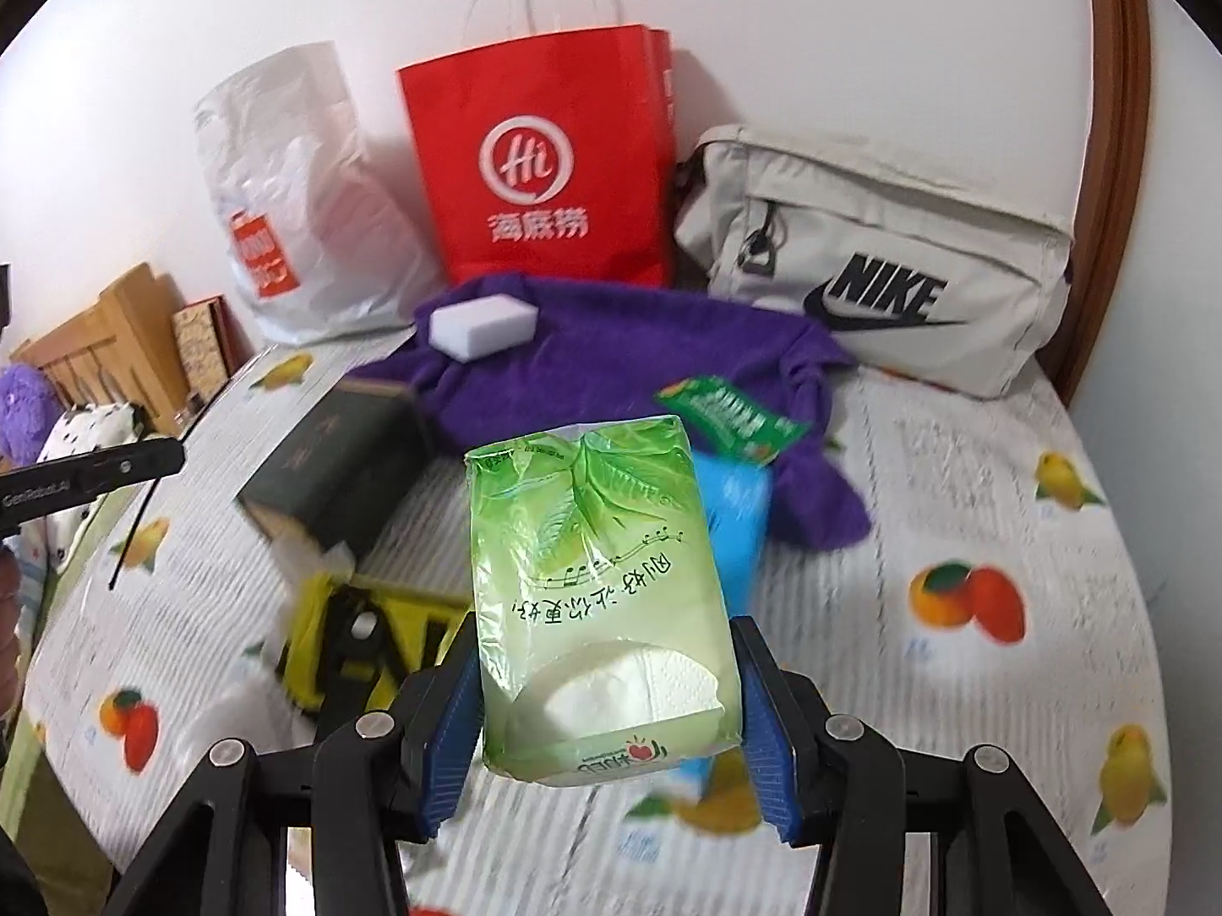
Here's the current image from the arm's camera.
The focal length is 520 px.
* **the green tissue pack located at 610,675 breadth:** 4.9 centimeters
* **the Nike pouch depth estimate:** 32.3 centimeters
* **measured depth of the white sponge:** 39.7 centimeters
